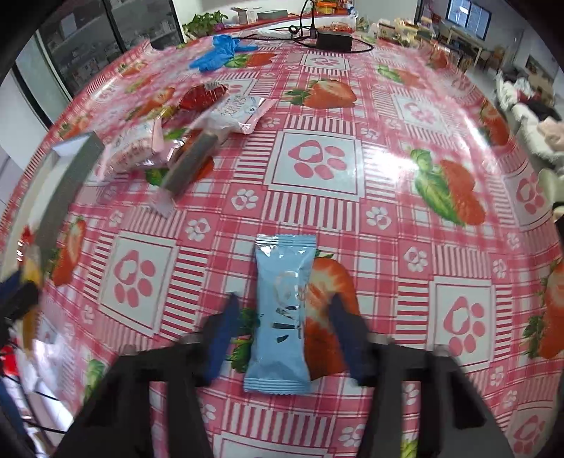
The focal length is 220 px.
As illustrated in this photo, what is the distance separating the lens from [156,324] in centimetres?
12.2

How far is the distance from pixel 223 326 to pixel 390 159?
0.18 metres

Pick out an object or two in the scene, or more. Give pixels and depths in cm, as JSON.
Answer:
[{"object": "light blue snack packet", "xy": [282, 314], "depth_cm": 11.3}]

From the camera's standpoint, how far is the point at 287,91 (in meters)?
0.21

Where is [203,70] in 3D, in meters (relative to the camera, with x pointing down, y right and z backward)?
(-0.281, -0.134, -0.261)

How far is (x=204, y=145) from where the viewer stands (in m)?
0.16

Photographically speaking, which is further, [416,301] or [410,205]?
[410,205]

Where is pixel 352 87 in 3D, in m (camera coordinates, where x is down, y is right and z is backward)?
(-0.195, 0.086, -0.217)

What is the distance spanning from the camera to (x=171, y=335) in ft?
0.39

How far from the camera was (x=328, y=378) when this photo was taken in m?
0.11

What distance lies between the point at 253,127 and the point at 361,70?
0.23 m

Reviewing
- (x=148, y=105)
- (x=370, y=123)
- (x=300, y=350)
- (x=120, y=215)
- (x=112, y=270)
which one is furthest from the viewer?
(x=148, y=105)

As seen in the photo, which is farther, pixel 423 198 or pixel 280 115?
pixel 280 115

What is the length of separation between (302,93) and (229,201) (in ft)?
0.54

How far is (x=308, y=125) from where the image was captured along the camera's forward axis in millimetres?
184

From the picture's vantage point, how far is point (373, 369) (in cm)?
6.4

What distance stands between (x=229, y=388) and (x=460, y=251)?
0.626 ft

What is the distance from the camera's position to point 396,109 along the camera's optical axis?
0.650 ft
